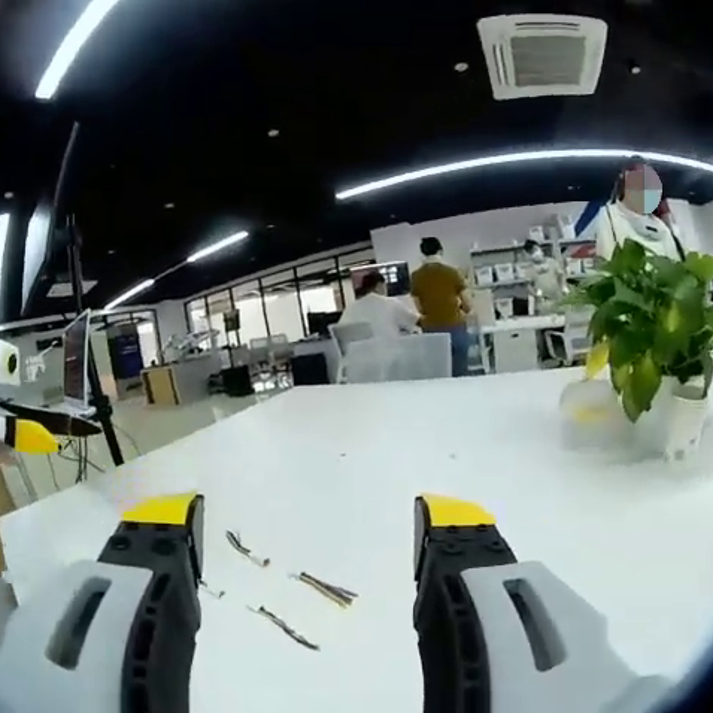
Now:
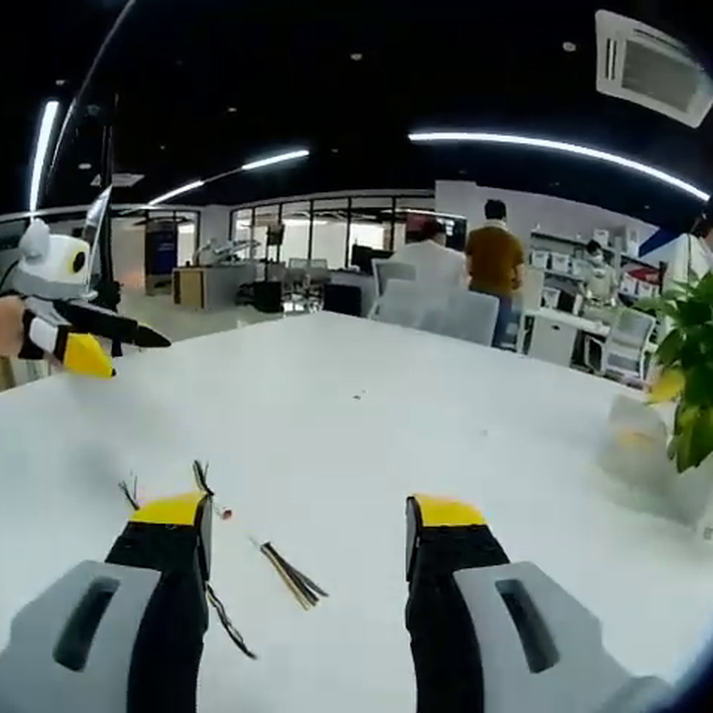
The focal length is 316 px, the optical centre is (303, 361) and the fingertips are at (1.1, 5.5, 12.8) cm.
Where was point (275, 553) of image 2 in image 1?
[312, 578]
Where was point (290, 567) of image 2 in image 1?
[325, 585]
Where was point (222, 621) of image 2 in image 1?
[287, 631]
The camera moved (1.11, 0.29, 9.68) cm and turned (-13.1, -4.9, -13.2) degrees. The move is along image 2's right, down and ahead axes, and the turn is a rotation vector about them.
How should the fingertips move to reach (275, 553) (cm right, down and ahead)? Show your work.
Same point in image 1: (312, 578)
Lens distortion: too large to triangulate
Depth by eye ~ 21.7 cm
Right of the camera ~ -2.2 cm
Down from the camera ~ 15.2 cm
From the fingertips = (right, down, depth) - fingertips = (-2.2, 15.2, 21.7) - (1.1, 5.5, 12.8) = (-3.3, 9.7, 8.9) cm
Between the fingers? no
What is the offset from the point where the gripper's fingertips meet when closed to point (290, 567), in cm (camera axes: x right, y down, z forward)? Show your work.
Same point in image 1: (325, 585)
Lens distortion: too large to triangulate
Depth by eye ~ 20.5 cm
Right of the camera ~ -1.0 cm
Down from the camera ~ 15.9 cm
From the fingertips = (right, down, depth) - fingertips = (-1.0, 15.9, 20.5) - (1.1, 5.5, 12.8) = (-2.1, 10.4, 7.7) cm
Between the fingers? no
